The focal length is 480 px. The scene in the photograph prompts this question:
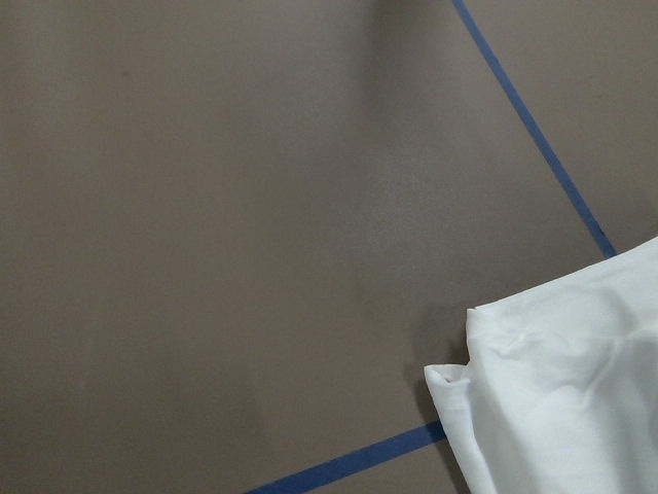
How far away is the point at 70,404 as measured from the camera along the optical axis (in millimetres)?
245

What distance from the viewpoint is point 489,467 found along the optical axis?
254mm

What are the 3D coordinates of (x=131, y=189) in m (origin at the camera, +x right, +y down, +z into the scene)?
(-0.124, -0.038, 0.300)

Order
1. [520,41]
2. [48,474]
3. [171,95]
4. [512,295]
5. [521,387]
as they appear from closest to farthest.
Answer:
[48,474] → [521,387] → [512,295] → [171,95] → [520,41]

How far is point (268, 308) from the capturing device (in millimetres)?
279

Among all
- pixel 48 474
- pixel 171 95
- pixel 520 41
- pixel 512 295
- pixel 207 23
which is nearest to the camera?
pixel 48 474

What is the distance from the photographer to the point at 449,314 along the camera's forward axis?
0.291m

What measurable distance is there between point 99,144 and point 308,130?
138 mm

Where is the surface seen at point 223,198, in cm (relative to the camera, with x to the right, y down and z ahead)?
(-6.8, -3.3, 30.5)

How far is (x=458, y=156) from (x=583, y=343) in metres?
0.147

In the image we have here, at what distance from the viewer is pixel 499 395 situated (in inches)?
10.63

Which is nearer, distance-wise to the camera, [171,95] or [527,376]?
[527,376]

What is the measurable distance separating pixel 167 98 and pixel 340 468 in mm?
262

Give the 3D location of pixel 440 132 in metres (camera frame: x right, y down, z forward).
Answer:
(0.081, -0.085, 0.348)

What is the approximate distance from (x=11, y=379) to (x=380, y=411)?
195 millimetres

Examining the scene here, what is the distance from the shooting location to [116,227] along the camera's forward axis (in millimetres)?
288

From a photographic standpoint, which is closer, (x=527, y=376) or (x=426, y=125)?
(x=527, y=376)

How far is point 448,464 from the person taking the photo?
0.839 feet

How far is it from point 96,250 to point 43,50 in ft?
0.535

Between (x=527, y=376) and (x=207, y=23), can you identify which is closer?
(x=527, y=376)

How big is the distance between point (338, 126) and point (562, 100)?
183 millimetres

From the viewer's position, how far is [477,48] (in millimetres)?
388

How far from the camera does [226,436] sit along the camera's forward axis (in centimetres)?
24.8
